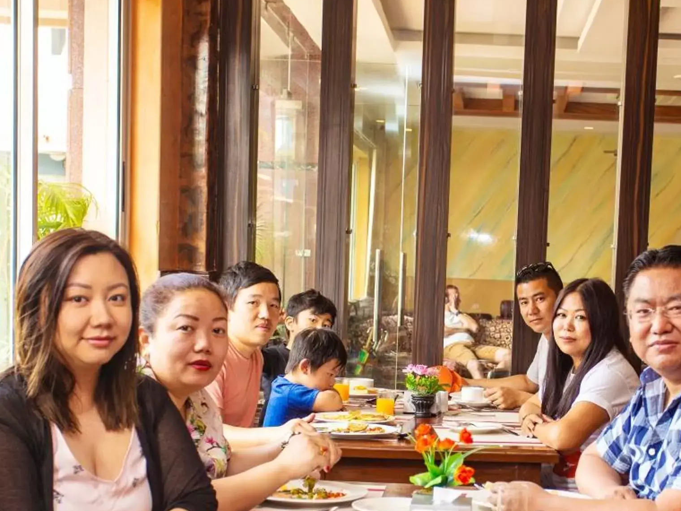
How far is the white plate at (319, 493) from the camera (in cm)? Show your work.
Endpoints: (271, 494), (367, 494)
True size ≈ 23.0 cm
Size in the image = 367 − 271 = 96 px
Focal length ≈ 1100 px
Distance from the camera = focal length × true size ÷ size in the image = 1100 × 23.0 ÷ 96 = 263.5 cm
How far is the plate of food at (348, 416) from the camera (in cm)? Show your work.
Endpoints: (313, 416), (394, 417)
True size ≈ 30.7 cm
Size in the image = √((394 − 313)² + (417 − 416)²) = 81 px
Distance from the camera = focal length × true size ÷ size in the image = 1100 × 30.7 ÷ 81 = 416.9 cm
